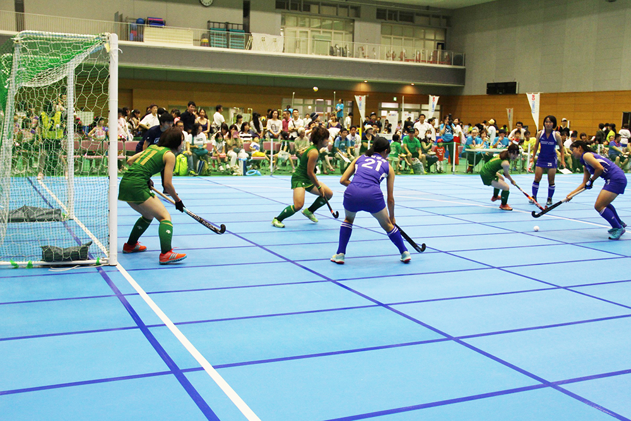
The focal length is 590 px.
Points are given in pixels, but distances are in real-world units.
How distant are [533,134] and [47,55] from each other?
3258cm

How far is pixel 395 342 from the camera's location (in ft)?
14.6

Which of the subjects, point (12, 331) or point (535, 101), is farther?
point (535, 101)

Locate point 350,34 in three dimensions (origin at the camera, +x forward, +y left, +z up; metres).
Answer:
(37.28, -2.20, 11.08)

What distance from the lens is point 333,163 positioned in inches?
803

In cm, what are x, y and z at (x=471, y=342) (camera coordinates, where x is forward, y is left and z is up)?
(446, -118, -99)

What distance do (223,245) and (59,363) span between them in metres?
4.05

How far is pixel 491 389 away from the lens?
365 centimetres

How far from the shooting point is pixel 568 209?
40.5 ft

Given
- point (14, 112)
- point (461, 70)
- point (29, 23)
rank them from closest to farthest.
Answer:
point (14, 112) → point (29, 23) → point (461, 70)

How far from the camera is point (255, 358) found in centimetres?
406

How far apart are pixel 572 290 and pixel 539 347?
188 centimetres

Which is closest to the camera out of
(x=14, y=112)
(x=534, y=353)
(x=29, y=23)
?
(x=534, y=353)

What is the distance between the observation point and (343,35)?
3722 centimetres

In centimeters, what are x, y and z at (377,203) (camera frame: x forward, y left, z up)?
(659, -68, 8)

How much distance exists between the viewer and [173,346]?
4.22m

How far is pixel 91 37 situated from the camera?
21.2ft

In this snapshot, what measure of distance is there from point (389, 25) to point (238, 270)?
3455 centimetres

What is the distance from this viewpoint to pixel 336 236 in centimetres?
872

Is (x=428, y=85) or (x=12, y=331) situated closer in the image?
(x=12, y=331)

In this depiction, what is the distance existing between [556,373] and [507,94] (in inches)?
1391

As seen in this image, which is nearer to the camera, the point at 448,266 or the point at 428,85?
the point at 448,266

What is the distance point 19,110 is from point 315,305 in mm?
6792
